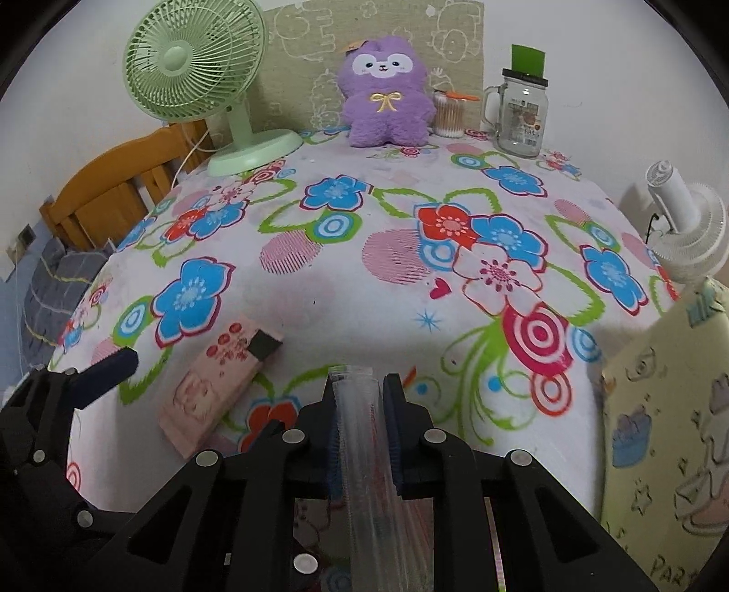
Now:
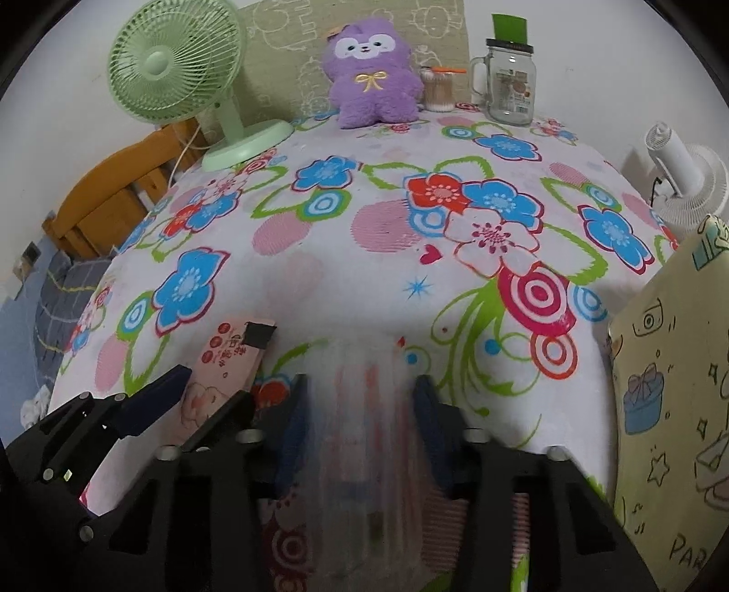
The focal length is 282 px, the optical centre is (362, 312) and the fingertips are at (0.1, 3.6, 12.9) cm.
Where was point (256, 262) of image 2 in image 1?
[263, 280]
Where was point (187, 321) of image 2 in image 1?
[190, 334]
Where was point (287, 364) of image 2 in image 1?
[298, 388]
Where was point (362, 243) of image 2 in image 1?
[372, 271]
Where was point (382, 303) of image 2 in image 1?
[393, 334]
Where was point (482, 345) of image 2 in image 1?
[486, 382]
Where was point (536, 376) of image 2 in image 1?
[533, 413]
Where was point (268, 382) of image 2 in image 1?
[277, 404]
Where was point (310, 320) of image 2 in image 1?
[320, 346]
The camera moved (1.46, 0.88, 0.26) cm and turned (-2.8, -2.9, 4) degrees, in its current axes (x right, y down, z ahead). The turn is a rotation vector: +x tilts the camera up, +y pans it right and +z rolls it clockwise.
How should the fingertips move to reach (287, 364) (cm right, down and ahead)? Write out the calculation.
Same point in image 1: (298, 388)
Lens distortion: small
Corrected for the turn = (298, 388) rotated by (2.8, 2.9, -4) degrees = (318, 376)
Disparity in x = 318 − 287 = 31 px
Pixels from centre = 318 − 362 = -44 px
Depth = (focal length × move right − pixels from centre × move ahead) / disparity = (282 × 1.46 − (-44) × 0.26) / 31 = (411.72 − (-11.44)) / 31 = 423.16 / 31 = 13.7 cm
Right of the camera = (x − centre x) × depth / focal length = (287 − 362) × 13.7 / 282 = -3.6 cm
Down from the camera = (y − centre y) × depth / focal length = (364 − 312) × 13.7 / 282 = 2.5 cm
Offset = (right, down, depth) − fingertips = (-3.6, 2.5, 13.7) − (0.1, 3.6, 12.9) = (-3.7, -1.1, 0.8) cm
Is that point where the fingertips would close? maybe
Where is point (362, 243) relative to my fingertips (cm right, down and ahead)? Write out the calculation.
Same point in image 1: (372, 271)
Lens distortion: small
Corrected for the turn = (372, 271) rotated by (2.8, 2.9, -4) degrees = (383, 256)
Disparity in x = 383 − 362 = 21 px
Pixels from centre = 383 − 362 = 21 px
Depth = (focal length × move right − pixels from centre × move ahead) / disparity = (282 × 1.46 − 21 × 0.26) / 21 = (411.72 − 5.46) / 21 = 406.26 / 21 = 19.3 cm
Right of the camera ≈ 0.0 cm
Down from the camera ≈ -4.9 cm
Offset = (right, down, depth) − fingertips = (0.0, -4.9, 19.3) − (0.1, 3.6, 12.9) = (-0.1, -8.5, 6.4) cm
Is that point where the fingertips would close? no
